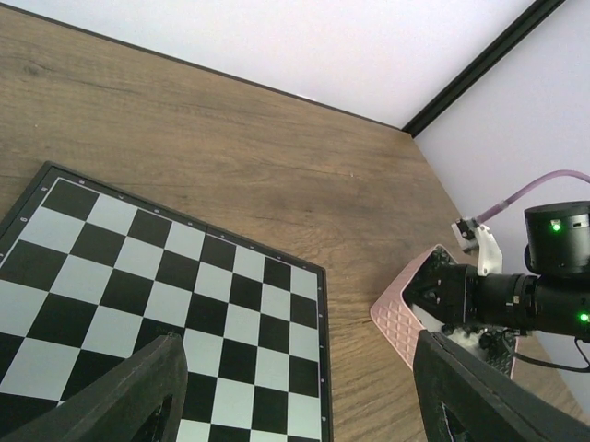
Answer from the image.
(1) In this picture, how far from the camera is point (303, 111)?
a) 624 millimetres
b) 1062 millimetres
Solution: a)
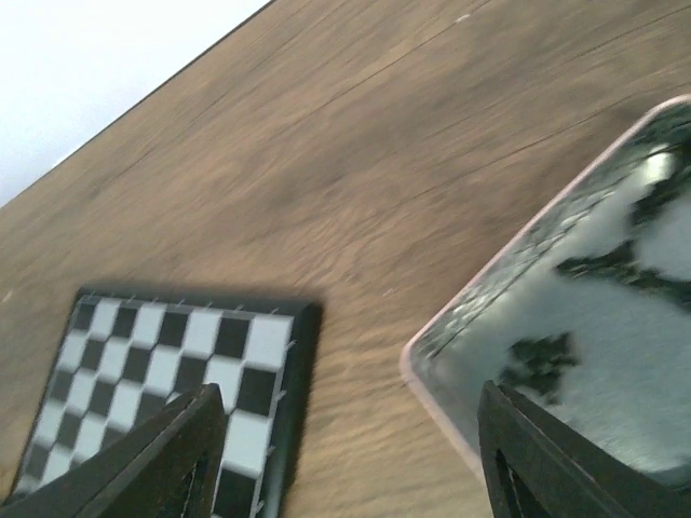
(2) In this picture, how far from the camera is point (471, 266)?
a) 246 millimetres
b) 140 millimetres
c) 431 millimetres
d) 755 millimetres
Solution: a)
